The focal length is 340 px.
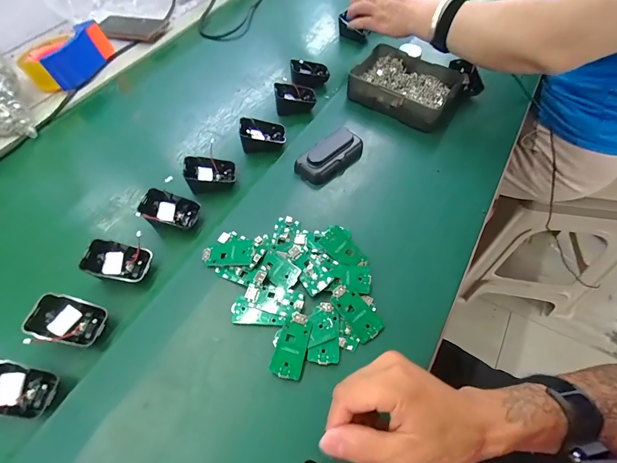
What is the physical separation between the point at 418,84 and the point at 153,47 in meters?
0.53

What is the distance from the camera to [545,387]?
28.7 centimetres

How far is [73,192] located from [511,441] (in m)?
0.82

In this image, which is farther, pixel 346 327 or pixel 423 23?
pixel 423 23

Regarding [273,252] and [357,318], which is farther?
[273,252]

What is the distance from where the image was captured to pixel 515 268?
124.6cm

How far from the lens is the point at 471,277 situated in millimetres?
1027

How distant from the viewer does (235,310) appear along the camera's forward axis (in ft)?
1.23

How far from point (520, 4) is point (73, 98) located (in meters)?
0.73

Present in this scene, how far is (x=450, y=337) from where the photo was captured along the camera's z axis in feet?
3.51

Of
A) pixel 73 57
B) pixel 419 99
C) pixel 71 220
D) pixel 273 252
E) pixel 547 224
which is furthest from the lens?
pixel 547 224

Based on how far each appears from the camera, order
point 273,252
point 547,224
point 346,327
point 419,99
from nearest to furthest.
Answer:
point 346,327 → point 273,252 → point 419,99 → point 547,224

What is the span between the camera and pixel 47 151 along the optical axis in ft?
2.16

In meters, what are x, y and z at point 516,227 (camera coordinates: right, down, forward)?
(0.524, -0.011, 0.856)

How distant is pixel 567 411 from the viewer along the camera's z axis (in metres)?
0.27

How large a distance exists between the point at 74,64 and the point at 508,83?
77.8 cm

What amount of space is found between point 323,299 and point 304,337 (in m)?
0.05

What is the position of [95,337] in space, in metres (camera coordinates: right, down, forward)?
(-0.228, 0.114, 0.364)

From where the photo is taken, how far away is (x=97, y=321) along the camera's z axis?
0.37m

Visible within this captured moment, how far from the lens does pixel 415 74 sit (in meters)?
0.60

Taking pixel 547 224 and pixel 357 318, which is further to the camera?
pixel 547 224

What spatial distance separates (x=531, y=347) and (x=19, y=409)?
1.21 meters

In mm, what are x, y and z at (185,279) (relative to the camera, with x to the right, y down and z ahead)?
(-154, 61, 426)
